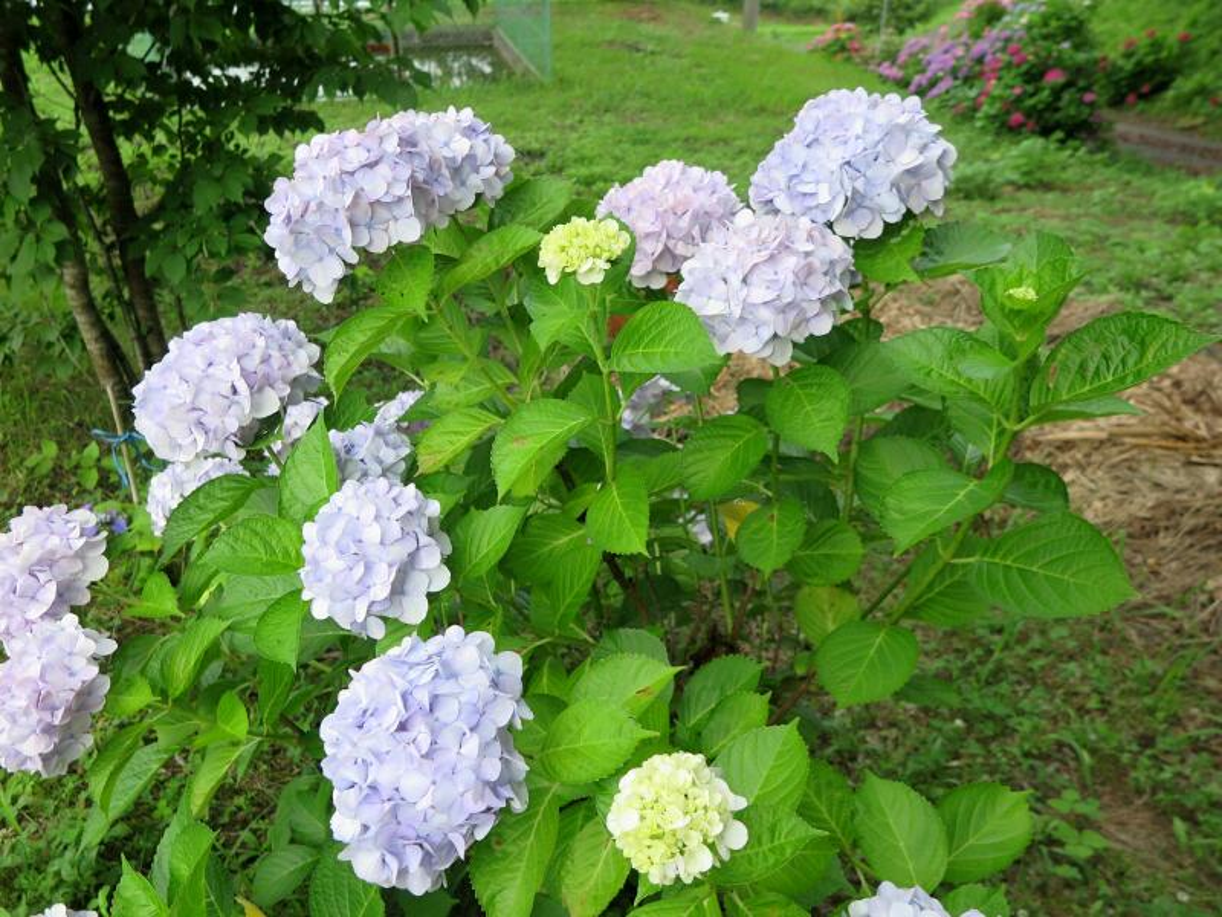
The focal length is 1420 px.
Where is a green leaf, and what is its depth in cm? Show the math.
Pixel: (1050, 569)
Edge pixels: (955, 561), (1128, 575)
Apparent size = √((1128 − 955)² + (575 − 561)²) = 174 px
True size ≈ 13.7 cm
Depth = focal length × true size ÷ apparent size = 1420 × 13.7 ÷ 174 = 111.8 cm
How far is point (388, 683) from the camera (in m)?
0.928
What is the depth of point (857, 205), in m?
1.169
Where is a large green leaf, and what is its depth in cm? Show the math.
Pixel: (1111, 356)
Edge pixels: (1031, 387), (1216, 338)
Apparent size = √((1216 − 1031)² + (387 − 338)²) = 191 px
True size ≈ 13.8 cm
Depth = focal length × true size ÷ apparent size = 1420 × 13.8 ÷ 191 = 102.6 cm
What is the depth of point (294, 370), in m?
1.246
